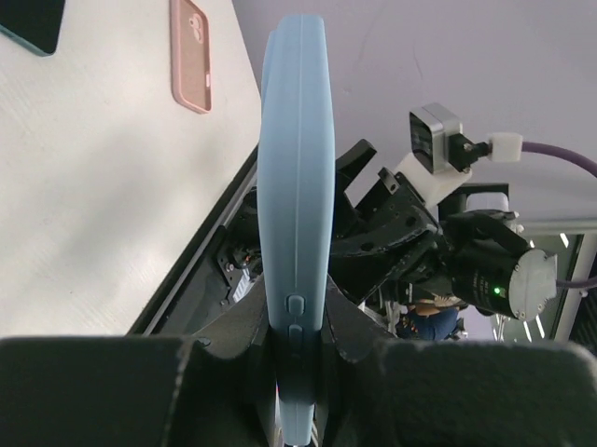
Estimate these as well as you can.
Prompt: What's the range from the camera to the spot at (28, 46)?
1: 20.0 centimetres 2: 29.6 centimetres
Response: 2

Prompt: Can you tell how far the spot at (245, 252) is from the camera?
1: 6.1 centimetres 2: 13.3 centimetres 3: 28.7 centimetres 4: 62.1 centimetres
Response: 4

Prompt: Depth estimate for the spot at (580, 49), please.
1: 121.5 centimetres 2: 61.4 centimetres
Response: 2

